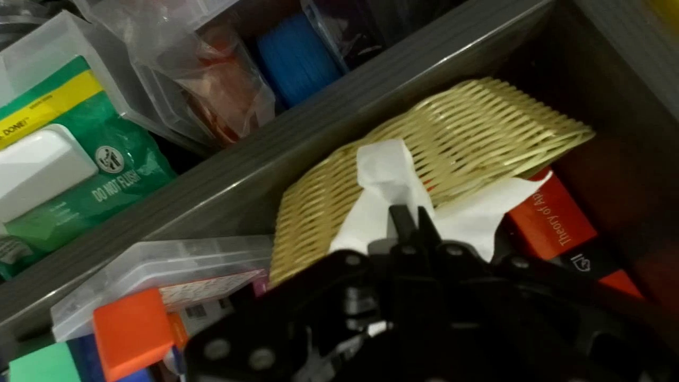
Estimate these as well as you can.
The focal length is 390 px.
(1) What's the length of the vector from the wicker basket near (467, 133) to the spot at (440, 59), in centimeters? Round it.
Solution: 4 centimeters
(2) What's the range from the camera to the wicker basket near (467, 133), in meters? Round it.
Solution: 0.21 meters
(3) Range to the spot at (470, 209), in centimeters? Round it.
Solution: 18 centimeters
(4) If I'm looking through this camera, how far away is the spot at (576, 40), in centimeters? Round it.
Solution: 22 centimeters
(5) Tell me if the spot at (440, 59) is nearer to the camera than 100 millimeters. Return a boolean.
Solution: False
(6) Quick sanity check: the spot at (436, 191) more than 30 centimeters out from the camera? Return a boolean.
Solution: False
